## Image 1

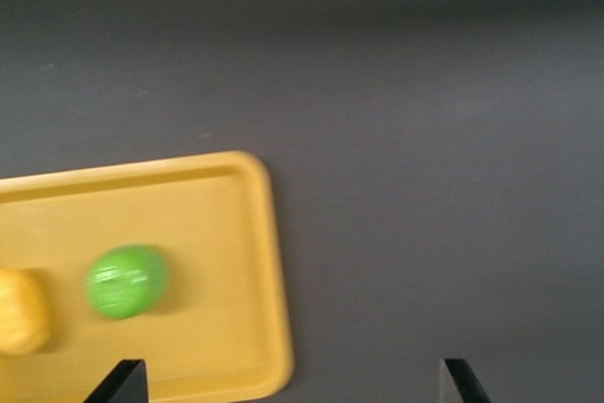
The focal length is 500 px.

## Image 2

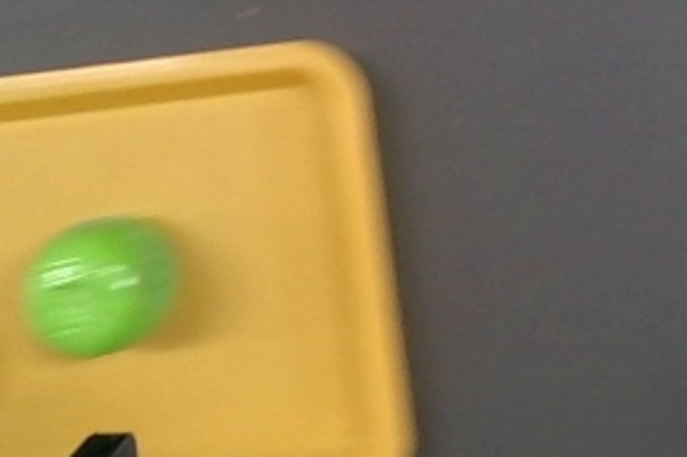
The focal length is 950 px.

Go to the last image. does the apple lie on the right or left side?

Left

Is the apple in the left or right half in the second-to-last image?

Left

